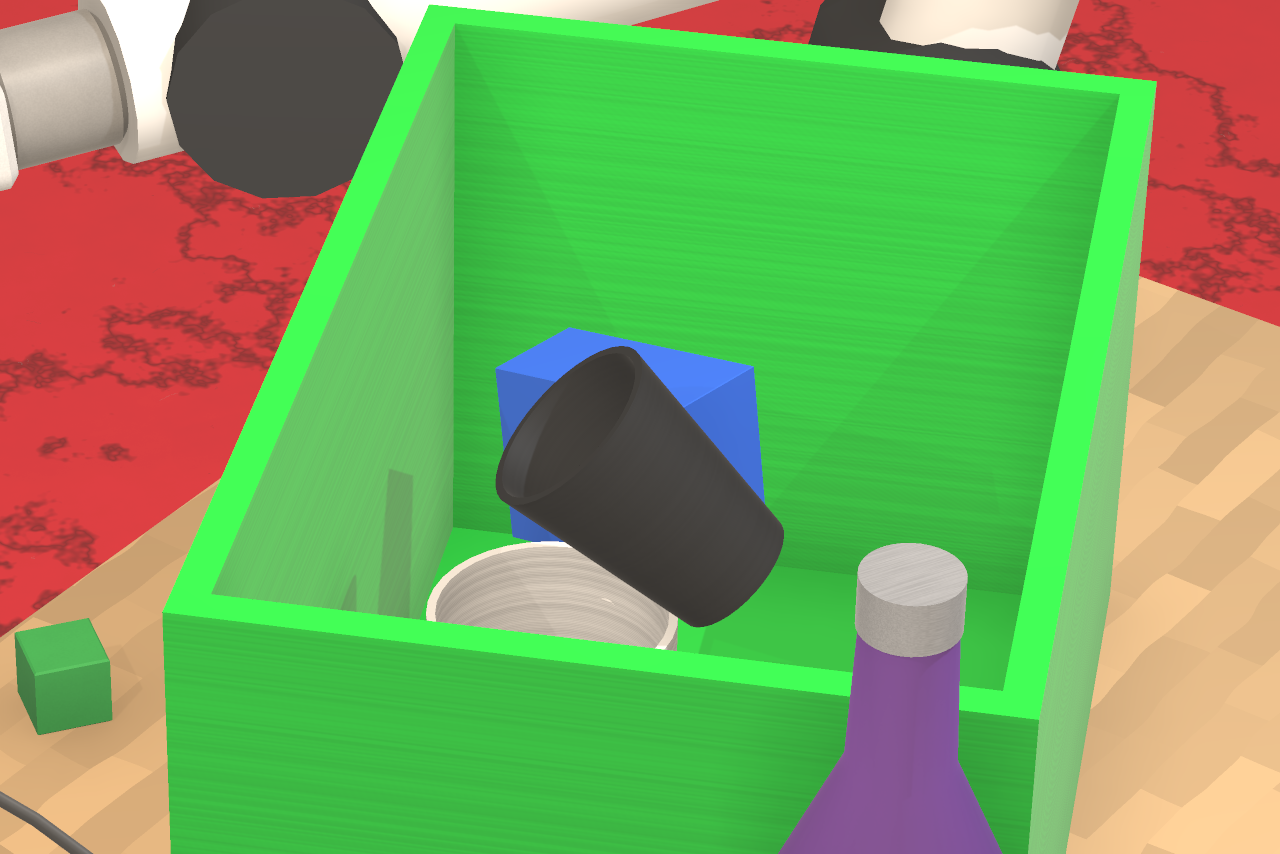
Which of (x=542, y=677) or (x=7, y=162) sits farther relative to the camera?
(x=7, y=162)

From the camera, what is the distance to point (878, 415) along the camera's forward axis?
1.860m

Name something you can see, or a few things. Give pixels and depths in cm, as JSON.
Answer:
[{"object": "cube", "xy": [63, 676], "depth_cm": 180.0}]

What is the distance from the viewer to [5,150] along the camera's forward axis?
1.926 metres

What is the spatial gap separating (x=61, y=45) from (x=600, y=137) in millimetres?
247

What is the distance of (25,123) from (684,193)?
277 mm

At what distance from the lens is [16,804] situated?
1.363 m

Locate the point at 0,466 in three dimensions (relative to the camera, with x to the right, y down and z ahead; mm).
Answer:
(-427, 26, 3396)

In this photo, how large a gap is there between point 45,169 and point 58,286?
0.163m

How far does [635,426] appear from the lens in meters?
1.622

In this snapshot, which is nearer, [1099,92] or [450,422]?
[1099,92]

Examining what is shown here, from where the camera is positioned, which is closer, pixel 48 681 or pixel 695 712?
pixel 695 712

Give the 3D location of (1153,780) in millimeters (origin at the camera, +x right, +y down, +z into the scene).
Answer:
(182, 126, 1804)

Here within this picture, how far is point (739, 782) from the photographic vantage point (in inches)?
58.91

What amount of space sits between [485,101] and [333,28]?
141mm

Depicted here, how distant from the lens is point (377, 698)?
1503mm

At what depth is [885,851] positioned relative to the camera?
1408mm

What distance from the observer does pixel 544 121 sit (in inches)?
71.51
